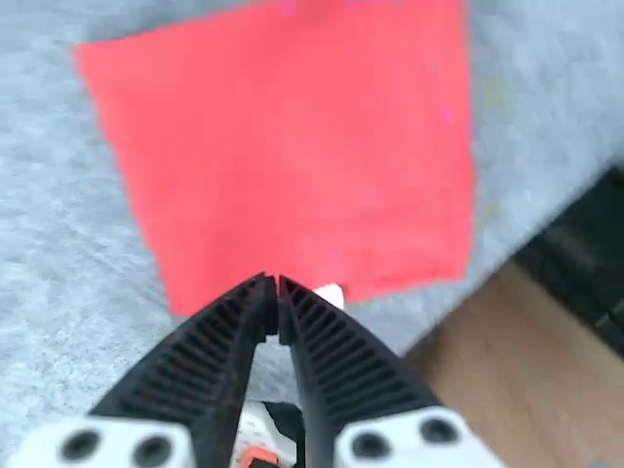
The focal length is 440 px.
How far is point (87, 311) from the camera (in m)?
0.260
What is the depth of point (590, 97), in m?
0.221
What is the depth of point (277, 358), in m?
0.274
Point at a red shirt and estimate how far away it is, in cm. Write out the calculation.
Pixel: (293, 145)
Endpoints: (120, 166), (471, 137)
Span in the image = √((471 − 120)² + (166 − 137)²) = 352 px
Actual span ≈ 18.2 cm
Distance from the camera = focal length × actual span / span in the image = 440 × 18.2 / 352 = 22.8 cm
